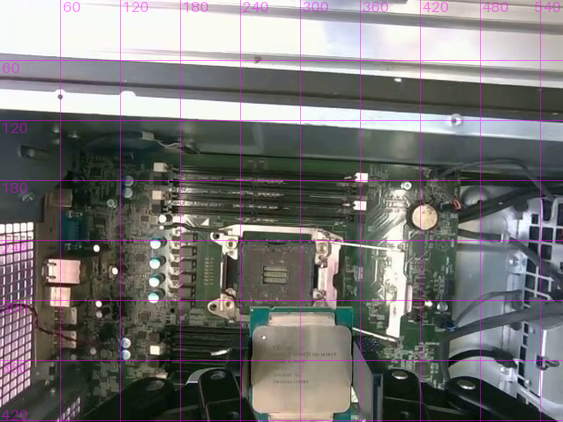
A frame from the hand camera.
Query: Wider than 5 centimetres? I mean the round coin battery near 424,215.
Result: No.
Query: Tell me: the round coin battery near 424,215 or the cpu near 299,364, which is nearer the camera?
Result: The cpu.
